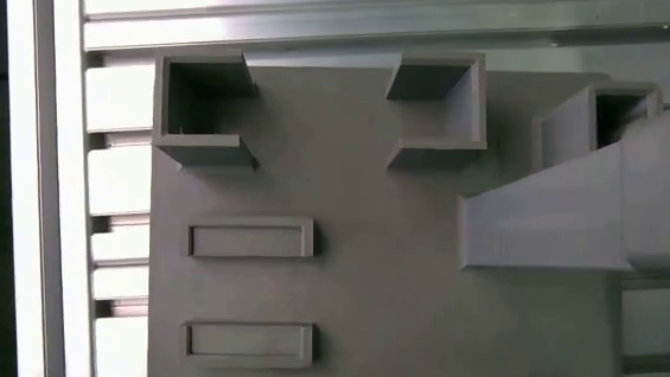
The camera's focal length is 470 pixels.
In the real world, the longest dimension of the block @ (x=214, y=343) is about 5.6 cm.
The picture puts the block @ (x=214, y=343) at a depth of 20.3 cm.
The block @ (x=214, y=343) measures 1.9 cm across.
